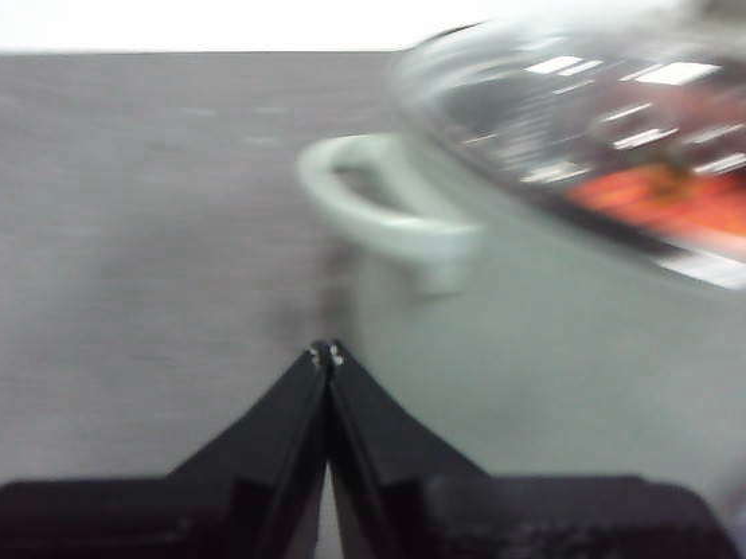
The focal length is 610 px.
[INFO] the steamer near 557,346 distance from fingertips: 80 millimetres.
